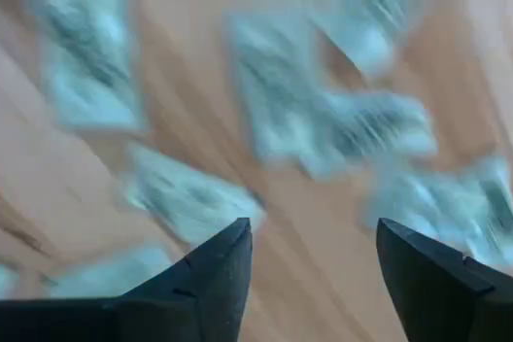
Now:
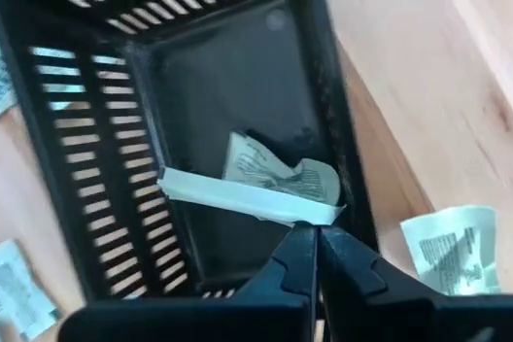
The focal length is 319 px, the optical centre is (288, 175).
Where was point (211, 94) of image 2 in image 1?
out of view
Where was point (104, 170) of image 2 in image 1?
out of view
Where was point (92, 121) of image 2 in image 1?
out of view
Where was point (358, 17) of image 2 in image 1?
out of view
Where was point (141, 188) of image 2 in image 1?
out of view
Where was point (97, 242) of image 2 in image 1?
out of view
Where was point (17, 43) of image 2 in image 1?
moved
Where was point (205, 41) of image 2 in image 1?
out of view
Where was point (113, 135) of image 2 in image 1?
out of view
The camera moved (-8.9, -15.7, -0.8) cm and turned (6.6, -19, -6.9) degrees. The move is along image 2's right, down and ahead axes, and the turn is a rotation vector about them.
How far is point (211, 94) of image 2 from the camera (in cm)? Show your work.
Same point in image 1: out of view, so can't triangulate
Depth ≈ 15.3 cm
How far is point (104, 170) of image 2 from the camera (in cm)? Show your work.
Same point in image 1: out of view, so can't triangulate
Depth ≈ 13.3 cm
